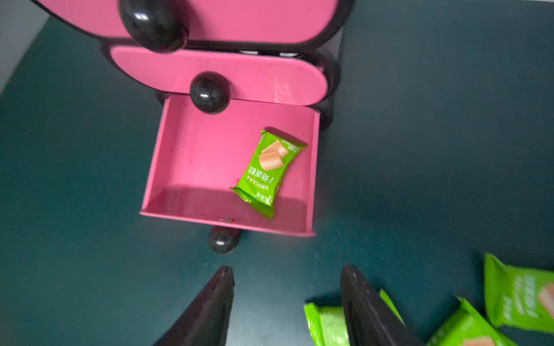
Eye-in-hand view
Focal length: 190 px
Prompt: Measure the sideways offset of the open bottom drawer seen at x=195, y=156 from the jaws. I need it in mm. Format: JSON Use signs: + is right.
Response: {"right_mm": -109}

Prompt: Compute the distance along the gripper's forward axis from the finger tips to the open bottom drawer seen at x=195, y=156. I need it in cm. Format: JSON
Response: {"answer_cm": 15.9}

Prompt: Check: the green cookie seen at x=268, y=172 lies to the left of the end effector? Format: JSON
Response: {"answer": true}

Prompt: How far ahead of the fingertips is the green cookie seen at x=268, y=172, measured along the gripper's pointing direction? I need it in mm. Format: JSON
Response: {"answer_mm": 126}

